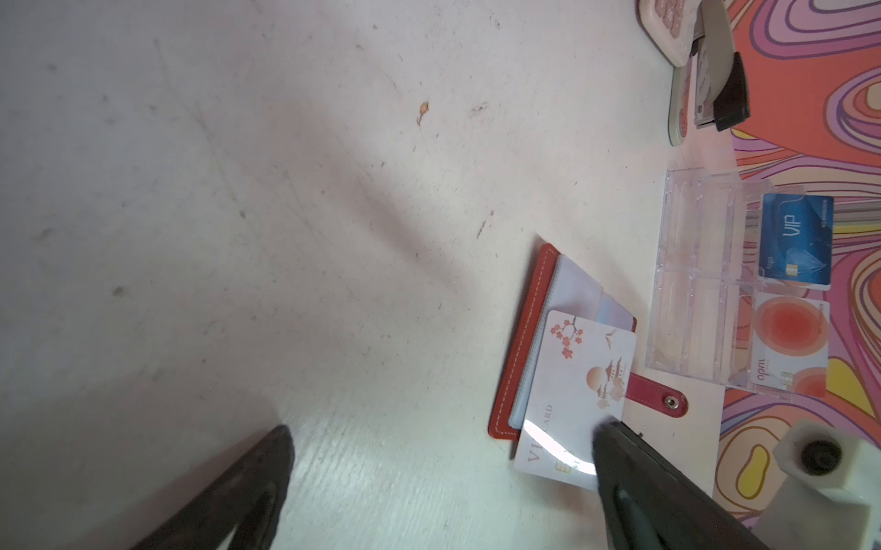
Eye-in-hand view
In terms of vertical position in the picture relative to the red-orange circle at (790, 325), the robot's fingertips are further down.
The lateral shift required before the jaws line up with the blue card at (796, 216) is 14.0 inches to the right.
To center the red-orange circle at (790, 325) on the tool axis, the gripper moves 13.4 inches to the right and 3.5 inches down.
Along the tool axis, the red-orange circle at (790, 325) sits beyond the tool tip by 7.0 inches.
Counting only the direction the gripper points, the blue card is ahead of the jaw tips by 9.0 inches.
